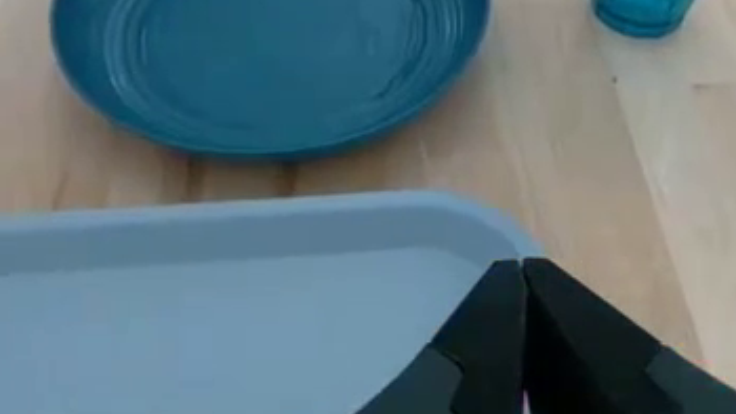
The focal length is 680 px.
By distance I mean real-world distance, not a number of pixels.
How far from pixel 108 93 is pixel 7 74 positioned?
8.1cm

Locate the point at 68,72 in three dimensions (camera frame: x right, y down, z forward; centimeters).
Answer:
(-14.8, -6.8, 35.8)

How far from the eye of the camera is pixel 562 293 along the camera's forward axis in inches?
3.52

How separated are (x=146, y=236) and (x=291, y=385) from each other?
9.6 cm

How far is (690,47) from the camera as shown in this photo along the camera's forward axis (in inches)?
15.64

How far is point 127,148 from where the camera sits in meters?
0.376

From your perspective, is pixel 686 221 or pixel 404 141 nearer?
pixel 686 221

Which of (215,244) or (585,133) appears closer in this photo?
(215,244)

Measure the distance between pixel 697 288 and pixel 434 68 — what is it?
0.180 metres

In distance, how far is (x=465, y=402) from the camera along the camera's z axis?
0.205 feet

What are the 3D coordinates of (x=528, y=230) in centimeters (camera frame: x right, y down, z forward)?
(8.1, 1.1, 33.5)

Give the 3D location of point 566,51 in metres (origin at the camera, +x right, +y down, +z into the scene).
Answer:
(0.121, -0.094, 0.400)

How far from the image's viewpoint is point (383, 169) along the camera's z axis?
359 mm

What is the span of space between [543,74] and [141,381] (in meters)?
0.263

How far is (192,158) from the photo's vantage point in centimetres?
36.9

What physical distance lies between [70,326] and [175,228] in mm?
61

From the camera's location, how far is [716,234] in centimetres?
32.7

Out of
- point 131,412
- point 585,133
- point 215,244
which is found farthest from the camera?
point 585,133

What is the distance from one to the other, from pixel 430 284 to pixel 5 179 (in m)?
0.223

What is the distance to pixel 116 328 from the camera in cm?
31.8

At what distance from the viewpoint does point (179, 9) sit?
0.422m

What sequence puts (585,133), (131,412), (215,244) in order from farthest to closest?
1. (585,133)
2. (215,244)
3. (131,412)
